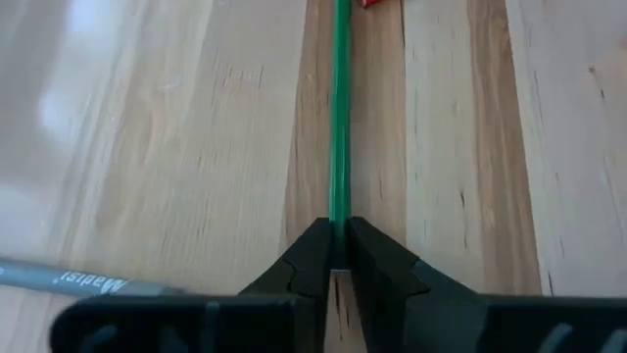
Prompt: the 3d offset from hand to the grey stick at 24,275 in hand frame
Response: Seen from the gripper's frame, the fingertips reach the grey stick at 24,275 by moving 10.7 cm to the left, 1.0 cm down and 0.9 cm back.

